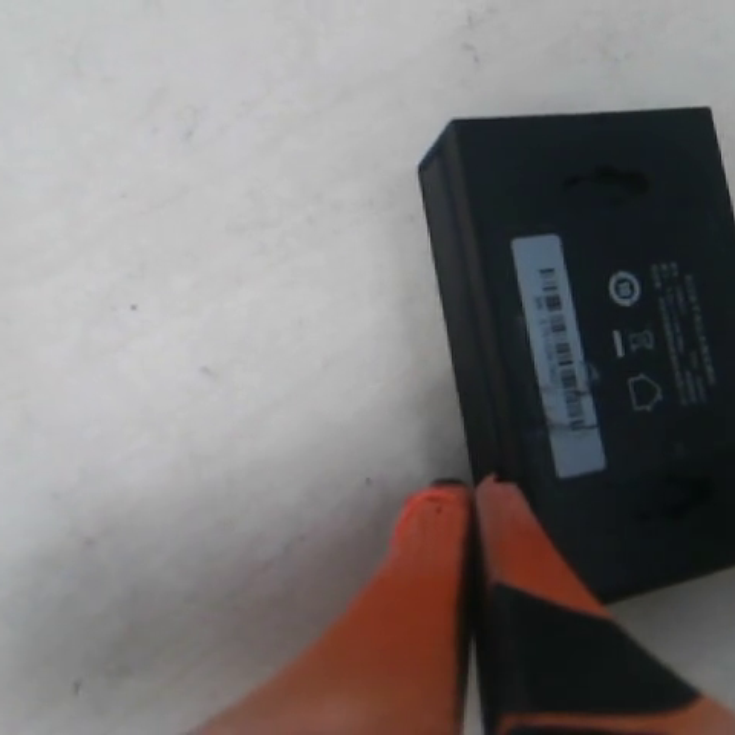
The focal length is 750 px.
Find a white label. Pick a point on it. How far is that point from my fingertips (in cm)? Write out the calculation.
Where the fingertips would meet: at (477, 534), depth ≈ 12.0 cm
White label: at (541, 271), depth ≈ 12.3 cm
Ahead = object depth - fingertip depth = 12.3 - 12.0 = 0.3 cm
Right of the fingertips ≈ 1.1 cm
Down from the fingertips ≈ -4.2 cm
Total distance = √(ahead² + right² + down²) = √(0.3² + 1.1² + (-4.2)²) = 4.4 cm
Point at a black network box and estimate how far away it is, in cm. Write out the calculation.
Pixel: (613, 378)
Opposite edges: (552, 116), (658, 585)
Size in the image = √((658 - 552)² + (585 - 116)²) = 481 px
Real size ≈ 8.0 cm
Distance from the camera = focal length · real size / size in the image = 750 · 8.0 / 481 = 12.5 cm
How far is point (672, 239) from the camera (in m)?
0.13
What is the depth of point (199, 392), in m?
0.13
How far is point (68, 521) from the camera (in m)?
0.12
